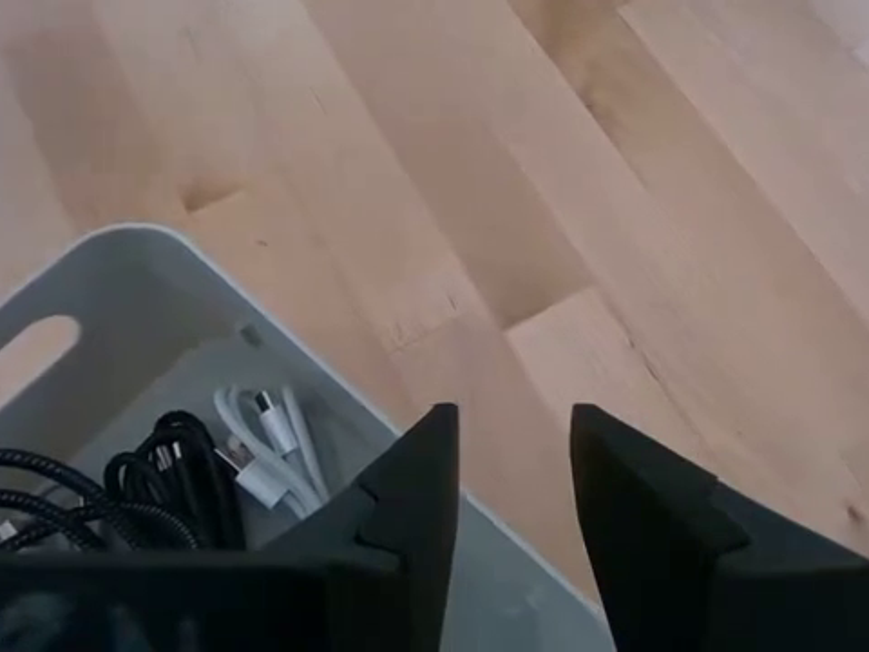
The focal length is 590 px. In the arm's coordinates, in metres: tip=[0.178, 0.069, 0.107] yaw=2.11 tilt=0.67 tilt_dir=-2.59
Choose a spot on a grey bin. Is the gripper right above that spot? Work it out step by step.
Grey bin: pixel (180, 335)
Where the gripper would land: (497, 473)
Gap right in the picture ≈ -0.123 m
Gap up in the picture ≈ 0.050 m
Picture right, in the arm's axes = (cos(yaw), sin(yaw)) = (cos(2.11), sin(2.11)) = (-0.513, 0.858)
Picture up, in the arm's axes = (-sin(yaw), cos(yaw)) = (-0.858, -0.513)
Move = gap right · picture right + gap up · picture up = -0.123 · (-0.513, 0.858) + 0.050 · (-0.858, -0.513) = (0.020, -0.131) m
Target = tip + move = (0.178, 0.069) + (0.020, -0.131) = (0.198, -0.062) m
Distance to move = √(0.020² + (-0.131)²) = 0.133 m
Lined up (within 0.02 m)? 0.133 ≥ 0.02, so no
